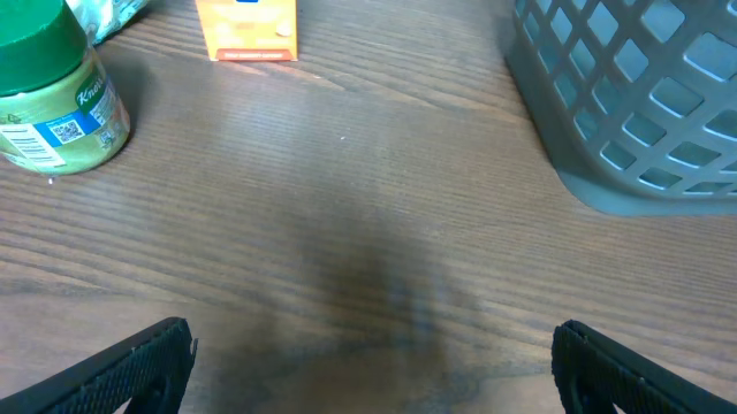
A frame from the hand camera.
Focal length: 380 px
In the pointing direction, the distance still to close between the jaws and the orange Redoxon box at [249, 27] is 9.0 inches.
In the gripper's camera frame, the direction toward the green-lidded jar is up.
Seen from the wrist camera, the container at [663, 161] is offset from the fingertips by 6.7 inches to the right.
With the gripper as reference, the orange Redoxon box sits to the left.
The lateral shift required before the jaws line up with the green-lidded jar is 6.2 inches to the left.
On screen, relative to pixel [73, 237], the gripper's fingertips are lower.
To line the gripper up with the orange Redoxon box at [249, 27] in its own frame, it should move 3.5 inches to the left and 2.8 inches up.
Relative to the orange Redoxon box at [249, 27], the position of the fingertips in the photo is lower.
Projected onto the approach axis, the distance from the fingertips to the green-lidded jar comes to 4.7 inches.
